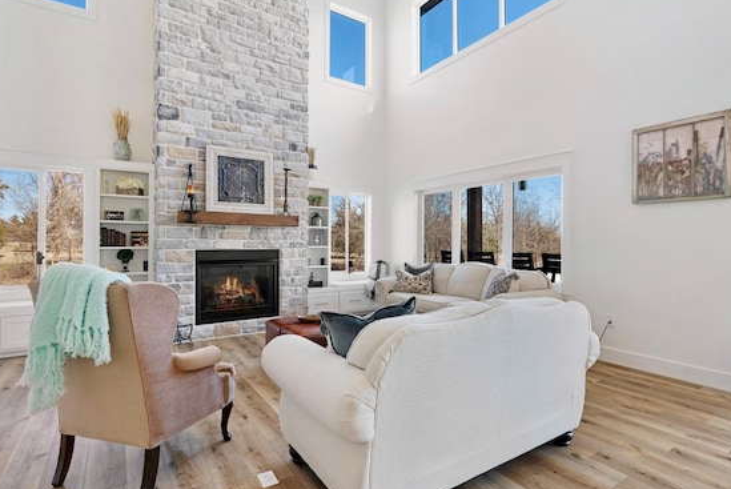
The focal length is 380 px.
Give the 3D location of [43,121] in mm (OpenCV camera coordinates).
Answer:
(-3735, -1424, 4655)

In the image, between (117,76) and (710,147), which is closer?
(710,147)

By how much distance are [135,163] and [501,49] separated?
4978 millimetres

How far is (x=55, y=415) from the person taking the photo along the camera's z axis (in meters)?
2.84

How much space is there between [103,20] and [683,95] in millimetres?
6533

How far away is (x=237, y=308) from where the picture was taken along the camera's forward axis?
17.4ft

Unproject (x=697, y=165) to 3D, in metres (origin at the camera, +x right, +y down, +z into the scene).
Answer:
(2.89, -0.68, 3.21)

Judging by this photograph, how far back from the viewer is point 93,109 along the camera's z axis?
4.92m

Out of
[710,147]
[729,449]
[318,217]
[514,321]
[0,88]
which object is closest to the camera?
[514,321]

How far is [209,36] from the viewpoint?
509 cm

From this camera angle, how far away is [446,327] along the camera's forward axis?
1.59m

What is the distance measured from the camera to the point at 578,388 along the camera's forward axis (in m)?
2.23

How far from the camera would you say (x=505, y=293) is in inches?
163

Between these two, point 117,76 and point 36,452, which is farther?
point 117,76

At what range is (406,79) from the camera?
6.85 metres

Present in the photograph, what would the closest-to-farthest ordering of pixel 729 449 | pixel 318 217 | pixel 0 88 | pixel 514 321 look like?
pixel 514 321
pixel 729 449
pixel 0 88
pixel 318 217

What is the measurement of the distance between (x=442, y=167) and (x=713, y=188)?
352cm

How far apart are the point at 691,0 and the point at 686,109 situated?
0.96 m

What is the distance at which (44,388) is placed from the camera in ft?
5.82

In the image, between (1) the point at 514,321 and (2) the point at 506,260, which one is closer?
(1) the point at 514,321

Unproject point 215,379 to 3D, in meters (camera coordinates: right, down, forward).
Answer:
(-0.86, 0.78, 2.25)

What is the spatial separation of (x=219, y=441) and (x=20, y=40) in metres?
5.12

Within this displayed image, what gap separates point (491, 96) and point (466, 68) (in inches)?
29.3
